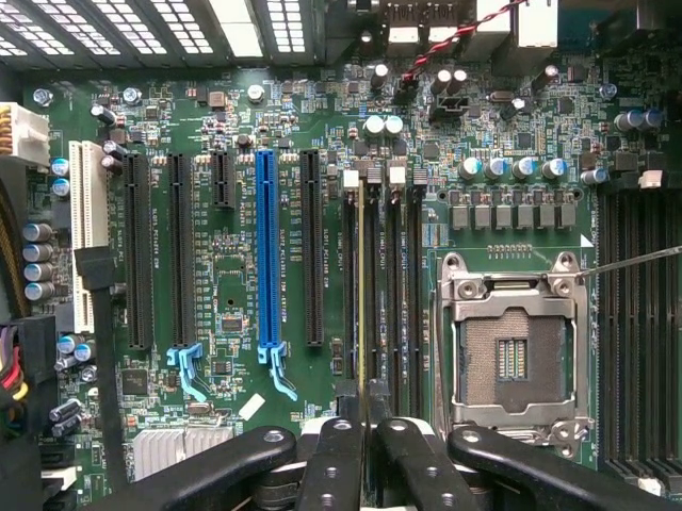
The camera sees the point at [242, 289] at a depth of 20.2 cm.
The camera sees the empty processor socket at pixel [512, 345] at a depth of 20.3 cm.
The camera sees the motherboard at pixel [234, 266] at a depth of 20.2 cm.
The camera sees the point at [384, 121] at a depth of 20.1 cm.
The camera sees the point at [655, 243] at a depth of 20.4 cm.
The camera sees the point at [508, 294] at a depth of 20.0 cm.
